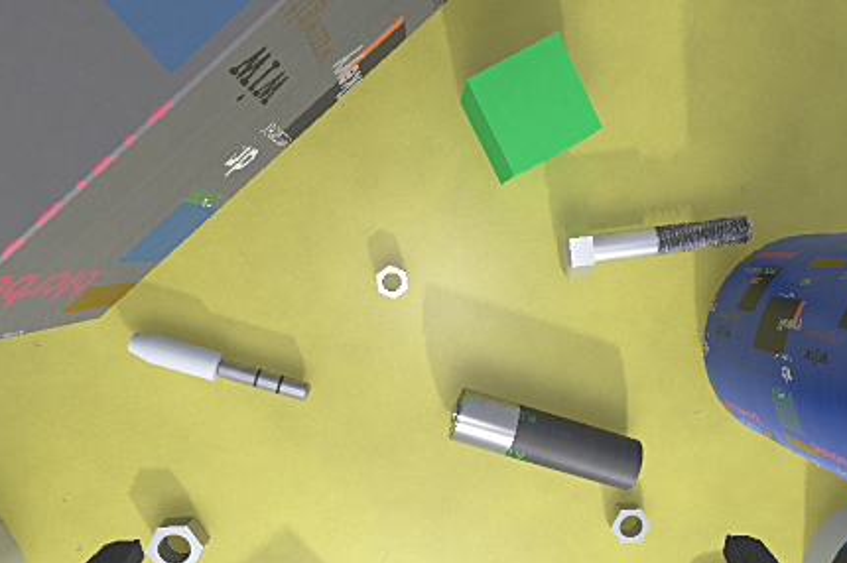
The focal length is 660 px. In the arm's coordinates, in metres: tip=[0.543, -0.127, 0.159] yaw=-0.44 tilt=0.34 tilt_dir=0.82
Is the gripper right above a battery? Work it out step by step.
Battery: at (546, 439)
Going straight down, the gripper lands at: (424, 397)
Offset right in the image ≈ 0.040 m
Offset up in the image ≈ -0.012 m
Image right, in the arm's axes = (cos(yaw), sin(yaw)) = (cos(-0.44), sin(-0.44)) = (0.905, -0.426)
Image up, in the arm's axes = (-sin(yaw), cos(yaw)) = (0.426, 0.905)
Move = offset right × image right + offset up × image up = 0.040 × (0.905, -0.426) + (-0.012) × (0.426, 0.905) = (0.031, -0.028) m
Target = tip + move = (0.543, -0.127) + (0.031, -0.028) = (0.574, -0.155) m
Length of the move = √(0.031² + (-0.028)²) = 0.042 m
Lined up (within 0.02 m)? 0.042 ≥ 0.02, so no
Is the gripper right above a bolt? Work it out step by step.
Bolt: at (643, 243)
Going straight down, the gripper lands at: (424, 397)
Offset right in the image ≈ 0.073 m
Offset up in the image ≈ 0.052 m
Image right, in the arm's axes = (cos(yaw), sin(yaw)) = (cos(-0.44), sin(-0.44)) = (0.905, -0.426)
Image up, in the arm's axes = (-sin(yaw), cos(yaw)) = (0.426, 0.905)
Move = offset right × image right + offset up × image up = 0.073 × (0.905, -0.426) + 0.052 × (0.426, 0.905) = (0.088, 0.016) m
Target = tip + move = (0.543, -0.127) + (0.088, 0.016) = (0.631, -0.111) m
Length of the move = √(0.088² + 0.016²) = 0.089 m
Lined up (within 0.02 m)? 0.089 ≥ 0.02, so no
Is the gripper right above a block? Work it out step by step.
Block: at (528, 109)
Going straight down, the gripper lands at: (424, 397)
Offset right in the image ≈ 0.032 m
Offset up in the image ≈ 0.090 m
Image right, in the arm's axes = (cos(yaw), sin(yaw)) = (cos(-0.44), sin(-0.44)) = (0.905, -0.426)
Image up, in the arm's axes = (-sin(yaw), cos(yaw)) = (0.426, 0.905)
Move = offset right × image right + offset up × image up = 0.032 × (0.905, -0.426) + 0.090 × (0.426, 0.905) = (0.067, 0.068) m
Target = tip + move = (0.543, -0.127) + (0.067, 0.068) = (0.610, -0.059) m
Length of the move = √(0.067² + 0.068²) = 0.095 m
Lined up (within 0.02 m)? 0.095 ≥ 0.02, so no
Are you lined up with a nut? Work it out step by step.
Nut: at (389, 292)
Going straight down, the gripper lands at: (424, 397)
Offset right in the image ≈ -0.012 m
Offset up in the image ≈ 0.037 m
Image right, in the arm's axes = (cos(yaw), sin(yaw)) = (cos(-0.44), sin(-0.44)) = (0.905, -0.426)
Image up, in the arm's axes = (-sin(yaw), cos(yaw)) = (0.426, 0.905)
Move = offset right × image right + offset up × image up = -0.012 × (0.905, -0.426) + 0.037 × (0.426, 0.905) = (0.005, 0.039) m
Target = tip + move = (0.543, -0.127) + (0.005, 0.039) = (0.548, -0.088) m
Length of the move = √(0.005² + 0.039²) = 0.039 m
Lined up (within 0.02 m)? 0.039 ≥ 0.02, so no
